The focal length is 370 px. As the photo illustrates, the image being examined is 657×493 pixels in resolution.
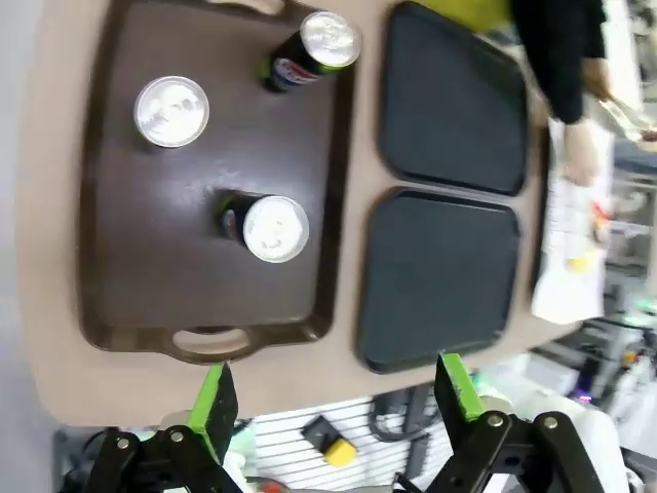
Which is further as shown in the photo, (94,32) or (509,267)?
(509,267)

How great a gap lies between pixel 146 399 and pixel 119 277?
0.148 meters

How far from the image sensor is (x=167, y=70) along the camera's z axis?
310mm

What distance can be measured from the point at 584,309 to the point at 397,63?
2.324 ft

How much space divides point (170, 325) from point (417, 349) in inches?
14.38

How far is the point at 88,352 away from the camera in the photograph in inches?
13.07

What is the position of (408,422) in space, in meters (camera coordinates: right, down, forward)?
(0.169, 0.368, 0.803)

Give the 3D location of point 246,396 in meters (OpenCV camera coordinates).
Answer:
(-0.111, 0.165, 0.437)

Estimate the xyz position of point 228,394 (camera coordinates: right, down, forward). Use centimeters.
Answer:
(-3.9, 4.7, 12.6)

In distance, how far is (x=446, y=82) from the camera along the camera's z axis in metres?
0.482

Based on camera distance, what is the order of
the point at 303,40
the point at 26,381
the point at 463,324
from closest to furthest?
the point at 303,40 → the point at 26,381 → the point at 463,324

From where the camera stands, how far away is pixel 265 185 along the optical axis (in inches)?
15.34

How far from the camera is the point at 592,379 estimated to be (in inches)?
80.68

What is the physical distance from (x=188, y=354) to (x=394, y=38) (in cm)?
46.5

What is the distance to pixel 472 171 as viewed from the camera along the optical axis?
1.775 ft

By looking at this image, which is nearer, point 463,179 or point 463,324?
point 463,179

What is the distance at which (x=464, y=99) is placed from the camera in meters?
0.506

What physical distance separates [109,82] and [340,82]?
0.849 ft

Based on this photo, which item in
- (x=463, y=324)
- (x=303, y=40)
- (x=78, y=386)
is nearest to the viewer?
(x=303, y=40)

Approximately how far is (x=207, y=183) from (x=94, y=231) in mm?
127

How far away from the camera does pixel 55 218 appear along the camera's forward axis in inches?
11.38

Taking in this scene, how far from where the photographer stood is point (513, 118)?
57.2cm

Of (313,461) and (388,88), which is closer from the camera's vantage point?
(388,88)
